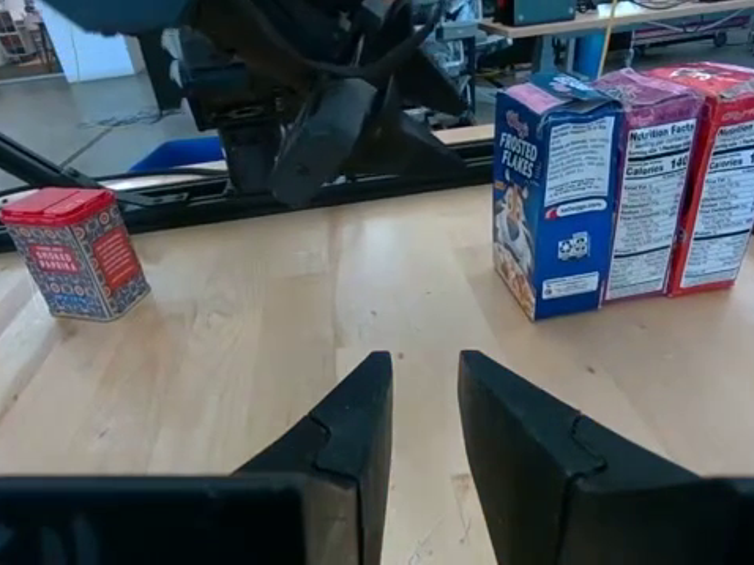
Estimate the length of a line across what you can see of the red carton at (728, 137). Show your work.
Physical size ~ 11.4 cm
Endpoints: (721, 65), (741, 266)
Size in pixels = sqrt((741 - 721)**2 + (266 - 65)**2) = 202 px
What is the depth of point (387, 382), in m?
0.09
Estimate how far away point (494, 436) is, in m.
0.08
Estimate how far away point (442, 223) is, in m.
0.43
